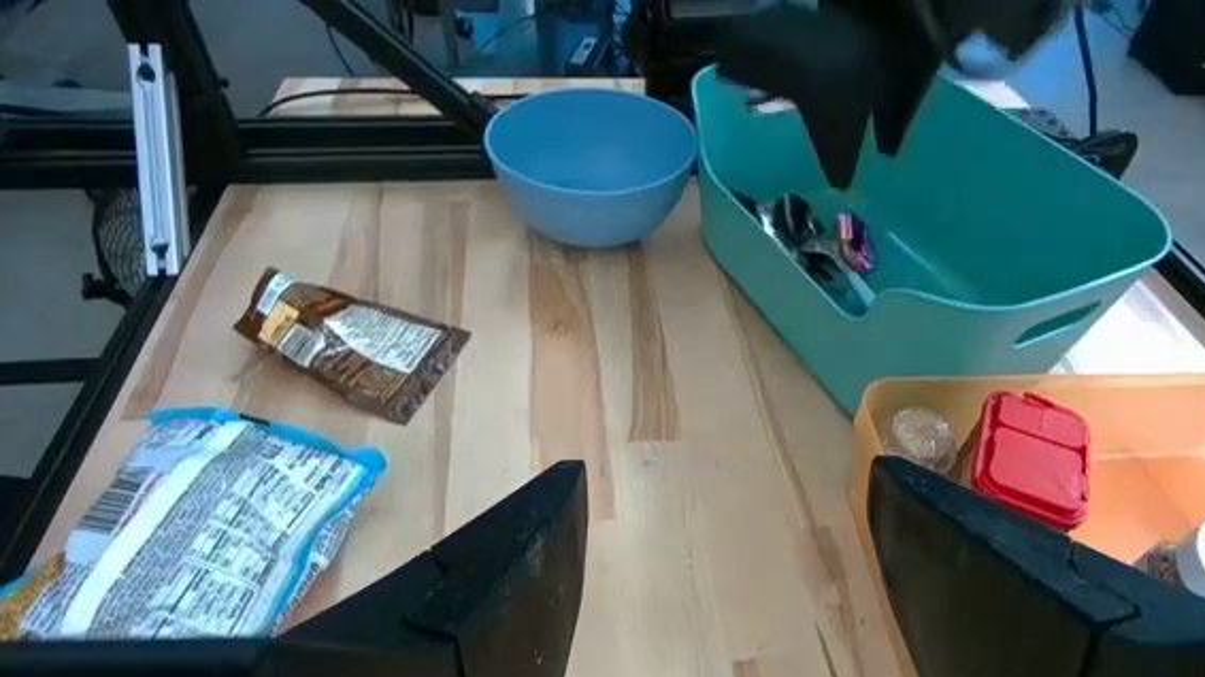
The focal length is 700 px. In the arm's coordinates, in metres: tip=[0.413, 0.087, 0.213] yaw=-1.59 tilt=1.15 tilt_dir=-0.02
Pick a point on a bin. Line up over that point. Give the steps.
Bin: pixel (1001, 277)
Where the gripper would land: below the picture
Error right in the picture ≈ 0.215 m
Error up in the picture ≈ 0.325 m
Picture right, in the arm's axes = (cos(yaw), sin(yaw)) = (cos(-1.59), sin(-1.59)) = (-0.019, -1.000)
Picture up, in the arm's axes = (-sin(yaw), cos(yaw)) = (1.000, -0.019)
Move = error right × picture right + error up × picture up = 0.215 × (-0.019, -1.000) + 0.325 × (1.000, -0.019) = (0.321, -0.221) m
New position = tip + move = (0.413, 0.087) + (0.321, -0.221) = (0.734, -0.134) m
Distance to move = √(0.321² + (-0.221)²) = 0.390 m
Already lined up (within 0.02 m)? 0.390 ≥ 0.02, so no
